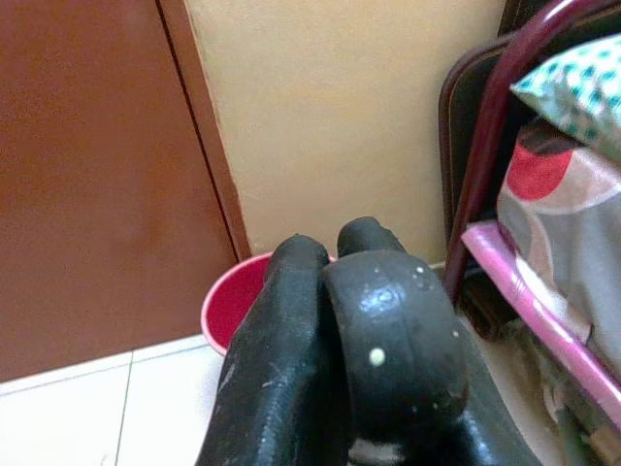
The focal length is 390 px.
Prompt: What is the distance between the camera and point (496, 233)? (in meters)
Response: 0.728 meters

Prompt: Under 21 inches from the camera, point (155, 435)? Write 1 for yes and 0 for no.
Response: 0

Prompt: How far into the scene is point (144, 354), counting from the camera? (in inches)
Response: 39.4 inches

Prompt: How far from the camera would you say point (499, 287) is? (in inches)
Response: 26.4 inches

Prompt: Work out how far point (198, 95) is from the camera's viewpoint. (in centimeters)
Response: 64.0 centimeters

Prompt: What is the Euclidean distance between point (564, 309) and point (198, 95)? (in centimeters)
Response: 64.9 centimeters

